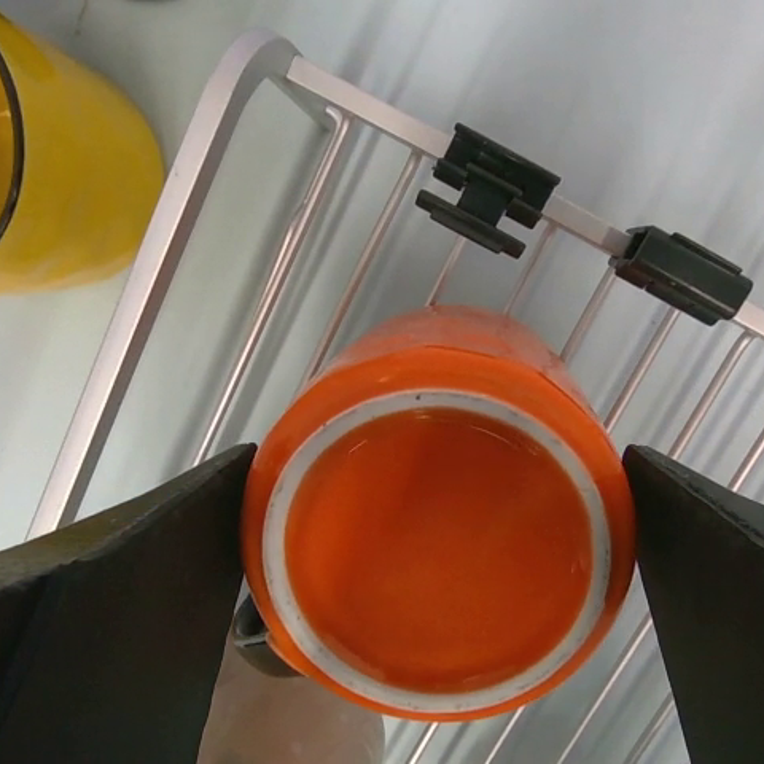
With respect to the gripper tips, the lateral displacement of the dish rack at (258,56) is 0.04 m to the left.
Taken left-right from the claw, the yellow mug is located 0.10 m to the left.
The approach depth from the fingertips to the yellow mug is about 0.07 m.
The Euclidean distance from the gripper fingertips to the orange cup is 0.03 m.
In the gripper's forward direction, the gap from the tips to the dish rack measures 0.07 m.
